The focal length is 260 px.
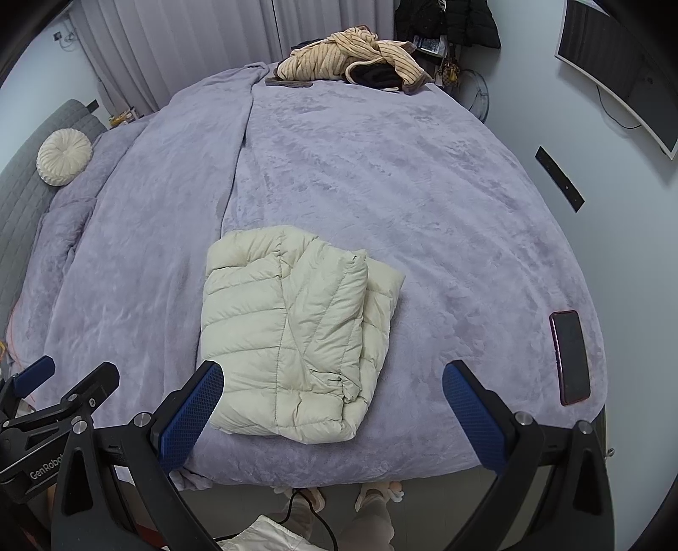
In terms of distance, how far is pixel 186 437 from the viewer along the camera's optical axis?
7.6 centimetres

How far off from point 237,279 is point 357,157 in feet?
1.365

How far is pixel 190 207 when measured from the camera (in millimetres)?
536

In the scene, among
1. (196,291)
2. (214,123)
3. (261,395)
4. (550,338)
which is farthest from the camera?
(214,123)

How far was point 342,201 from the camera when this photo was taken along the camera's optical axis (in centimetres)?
50.7

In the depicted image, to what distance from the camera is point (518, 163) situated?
52.5cm

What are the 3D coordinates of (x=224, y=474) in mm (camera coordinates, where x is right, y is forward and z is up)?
(-174, 319, -300)

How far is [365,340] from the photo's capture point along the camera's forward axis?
0.991 feet

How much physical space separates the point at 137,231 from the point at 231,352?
0.509 meters

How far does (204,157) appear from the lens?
61.7cm

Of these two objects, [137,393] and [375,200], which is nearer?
[137,393]

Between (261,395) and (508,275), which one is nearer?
(261,395)

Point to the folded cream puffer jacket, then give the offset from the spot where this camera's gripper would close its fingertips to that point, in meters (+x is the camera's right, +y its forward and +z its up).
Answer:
(296,334), offset (-0.040, 0.158, -0.014)

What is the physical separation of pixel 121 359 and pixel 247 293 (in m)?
0.344

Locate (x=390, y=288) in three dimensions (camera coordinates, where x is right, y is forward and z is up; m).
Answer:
(0.075, 0.332, 0.001)

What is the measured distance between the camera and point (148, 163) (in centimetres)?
66.5

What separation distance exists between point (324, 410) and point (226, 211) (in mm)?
466

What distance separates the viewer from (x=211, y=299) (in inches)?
13.03
